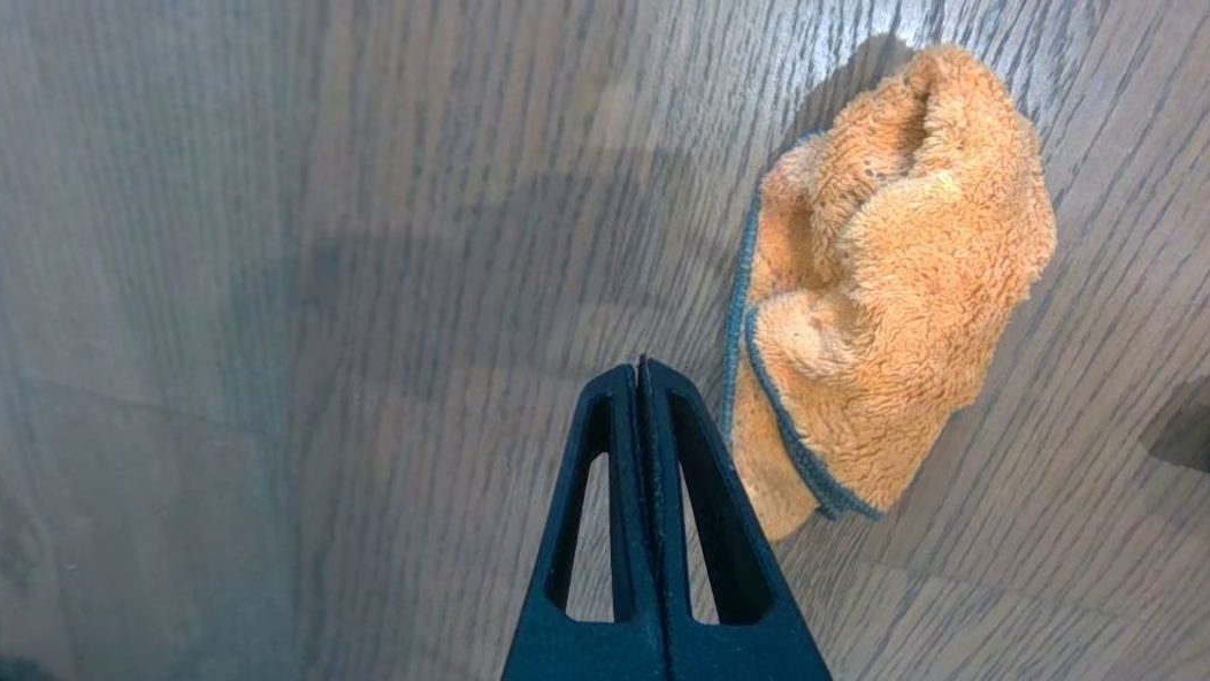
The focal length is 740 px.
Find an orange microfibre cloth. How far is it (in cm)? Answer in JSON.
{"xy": [900, 234], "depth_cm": 19.9}
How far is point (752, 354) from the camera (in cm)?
23.8
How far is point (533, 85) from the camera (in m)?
0.245
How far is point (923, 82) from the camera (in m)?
0.197
